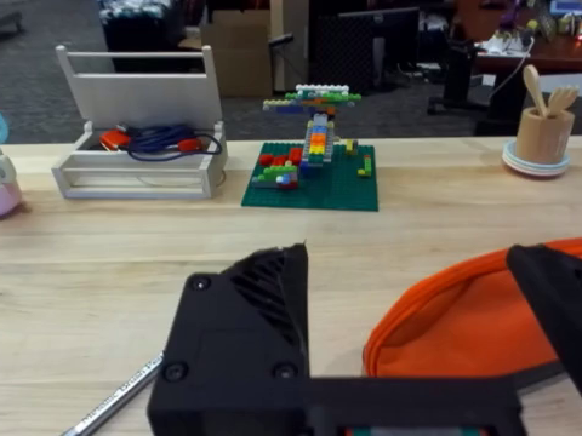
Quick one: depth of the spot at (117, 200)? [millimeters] ~543 mm.
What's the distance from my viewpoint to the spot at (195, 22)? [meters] ~3.627 m.
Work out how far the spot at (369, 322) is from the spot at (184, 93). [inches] ~14.4 in.
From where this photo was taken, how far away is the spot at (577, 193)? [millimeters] ~523 mm.
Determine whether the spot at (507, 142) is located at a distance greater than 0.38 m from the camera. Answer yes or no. Yes.
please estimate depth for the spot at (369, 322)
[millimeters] ~374 mm.
